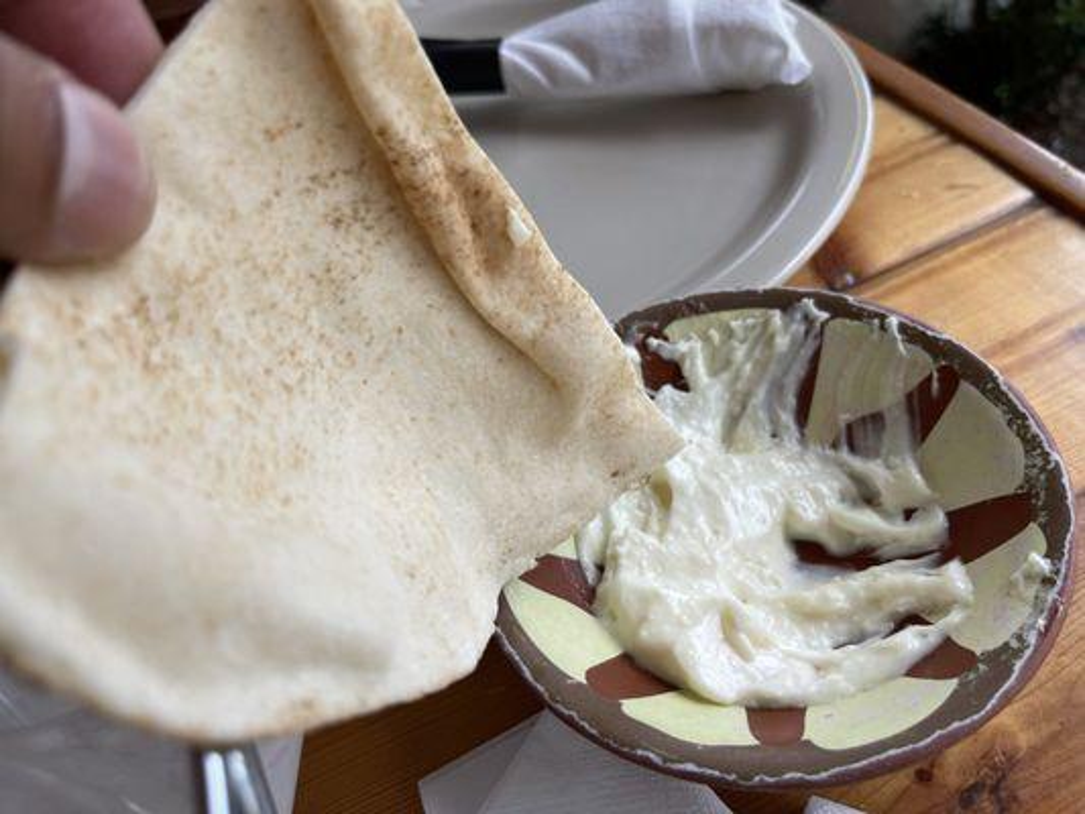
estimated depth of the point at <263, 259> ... 13.3 inches.
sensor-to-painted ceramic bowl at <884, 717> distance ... 15.0 inches.
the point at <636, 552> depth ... 17.0 inches.
